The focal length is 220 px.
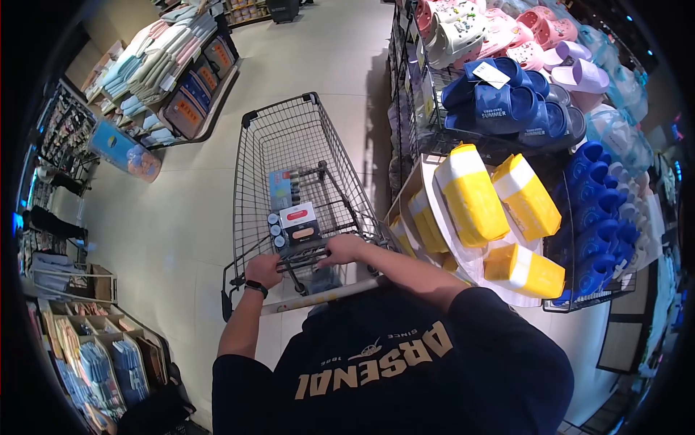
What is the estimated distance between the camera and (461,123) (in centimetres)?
49.5

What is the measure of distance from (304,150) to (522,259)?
1047 millimetres

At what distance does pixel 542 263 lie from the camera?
14.63 inches

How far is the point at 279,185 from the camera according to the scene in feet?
3.378

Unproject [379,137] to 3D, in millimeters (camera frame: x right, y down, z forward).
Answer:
(171, -604, 1580)

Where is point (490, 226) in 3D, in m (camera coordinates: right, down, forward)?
(0.276, 0.016, 0.398)

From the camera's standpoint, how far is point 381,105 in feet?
5.338

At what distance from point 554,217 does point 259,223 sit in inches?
39.99

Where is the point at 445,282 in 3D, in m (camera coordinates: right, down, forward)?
(0.167, 0.118, 0.383)

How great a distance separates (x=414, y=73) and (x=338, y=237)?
754 millimetres

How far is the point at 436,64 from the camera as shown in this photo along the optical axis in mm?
572

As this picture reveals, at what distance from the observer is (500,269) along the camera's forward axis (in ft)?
1.324

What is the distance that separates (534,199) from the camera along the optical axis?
0.408 meters

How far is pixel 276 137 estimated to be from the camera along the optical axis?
3.428 ft

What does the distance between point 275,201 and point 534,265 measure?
3.422ft

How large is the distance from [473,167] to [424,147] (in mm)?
330

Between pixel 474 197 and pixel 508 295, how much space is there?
0.946 feet

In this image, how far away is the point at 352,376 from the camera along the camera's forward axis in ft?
0.746
